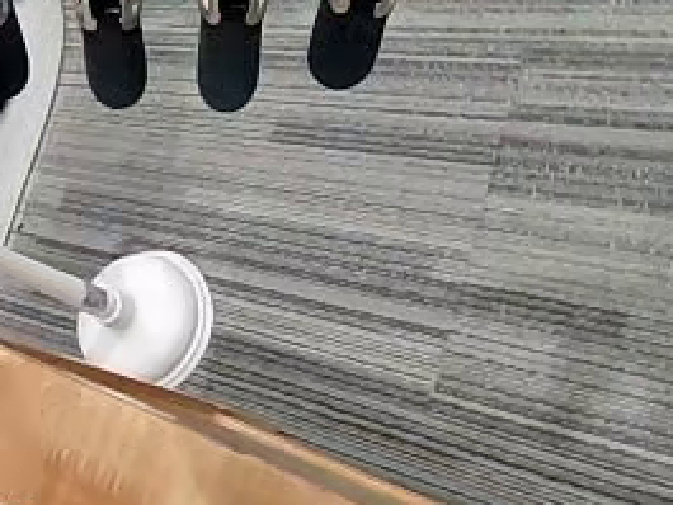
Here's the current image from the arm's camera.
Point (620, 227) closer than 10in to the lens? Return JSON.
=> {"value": false}
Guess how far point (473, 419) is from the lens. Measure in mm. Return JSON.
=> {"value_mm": 608}
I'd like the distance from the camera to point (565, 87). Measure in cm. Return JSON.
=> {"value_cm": 66.4}
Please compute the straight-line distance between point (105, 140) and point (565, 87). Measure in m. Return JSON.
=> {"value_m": 0.421}
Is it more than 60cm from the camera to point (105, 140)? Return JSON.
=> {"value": true}
